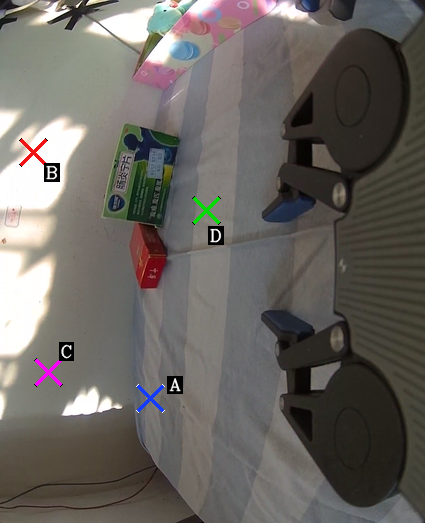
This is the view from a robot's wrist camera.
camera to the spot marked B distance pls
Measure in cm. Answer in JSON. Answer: {"estimate_cm": 27.7}
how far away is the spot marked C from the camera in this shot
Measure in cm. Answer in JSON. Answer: {"estimate_cm": 30.8}
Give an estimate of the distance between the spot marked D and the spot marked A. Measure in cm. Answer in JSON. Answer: {"estimate_cm": 28.7}
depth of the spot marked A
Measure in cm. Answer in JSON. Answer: {"estimate_cm": 32.8}
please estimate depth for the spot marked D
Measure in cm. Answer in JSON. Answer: {"estimate_cm": 23.6}
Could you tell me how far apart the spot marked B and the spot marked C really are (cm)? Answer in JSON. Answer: {"estimate_cm": 35.4}
